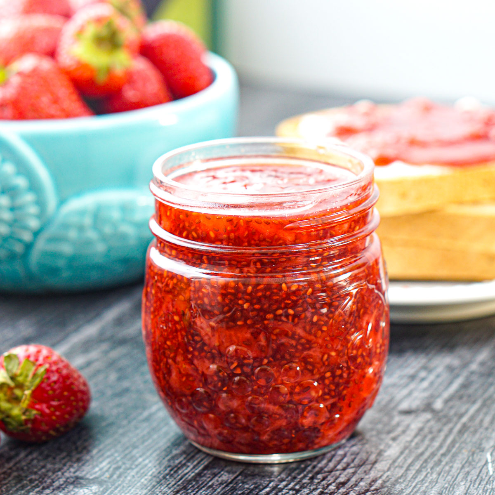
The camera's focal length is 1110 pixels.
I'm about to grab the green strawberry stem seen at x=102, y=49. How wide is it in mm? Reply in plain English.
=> Looks like 23 millimeters.
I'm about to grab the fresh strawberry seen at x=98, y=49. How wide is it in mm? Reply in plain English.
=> Looks like 33 millimeters.
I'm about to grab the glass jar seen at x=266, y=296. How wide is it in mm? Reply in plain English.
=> Looks like 71 millimeters.
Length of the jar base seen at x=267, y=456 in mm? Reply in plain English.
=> About 46 millimeters.
